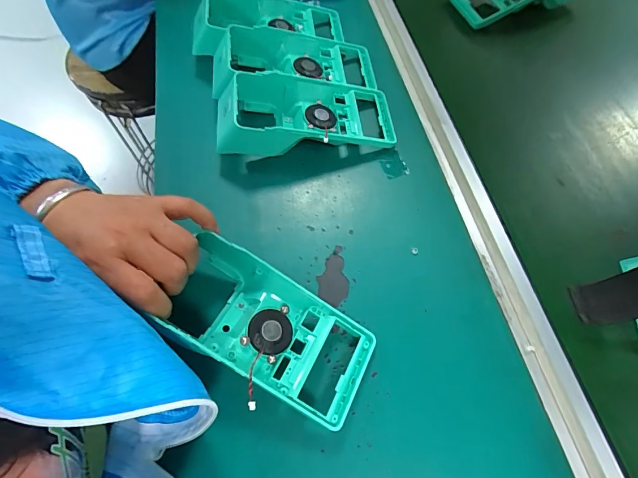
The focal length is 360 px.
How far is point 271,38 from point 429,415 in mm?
433

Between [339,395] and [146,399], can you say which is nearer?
[146,399]

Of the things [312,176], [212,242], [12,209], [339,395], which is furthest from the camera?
[312,176]

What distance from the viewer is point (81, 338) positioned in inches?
7.87

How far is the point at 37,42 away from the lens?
2.102 meters

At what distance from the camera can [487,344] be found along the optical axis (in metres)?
0.305

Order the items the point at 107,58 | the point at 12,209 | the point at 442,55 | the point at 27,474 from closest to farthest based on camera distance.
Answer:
the point at 27,474
the point at 12,209
the point at 442,55
the point at 107,58

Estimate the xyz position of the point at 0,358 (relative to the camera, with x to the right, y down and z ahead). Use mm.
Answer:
(-158, 59, 180)

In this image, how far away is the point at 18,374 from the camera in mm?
181

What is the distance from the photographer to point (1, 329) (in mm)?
183

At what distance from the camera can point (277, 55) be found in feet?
1.464

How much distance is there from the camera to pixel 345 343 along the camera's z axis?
1.000ft

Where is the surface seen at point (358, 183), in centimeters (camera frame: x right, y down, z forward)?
(4.1, -5.8, 37.6)

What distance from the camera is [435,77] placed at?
21.45 inches

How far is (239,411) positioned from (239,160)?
0.247m

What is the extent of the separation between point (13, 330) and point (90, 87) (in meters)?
0.842

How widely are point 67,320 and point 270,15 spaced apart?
438mm

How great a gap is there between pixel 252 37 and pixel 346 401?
0.406m

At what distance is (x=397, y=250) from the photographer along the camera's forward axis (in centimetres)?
34.1

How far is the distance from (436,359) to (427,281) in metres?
0.068

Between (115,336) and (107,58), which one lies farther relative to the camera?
(107,58)

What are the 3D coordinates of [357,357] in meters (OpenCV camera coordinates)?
(0.031, 0.096, 0.292)

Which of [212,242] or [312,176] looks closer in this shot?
[212,242]
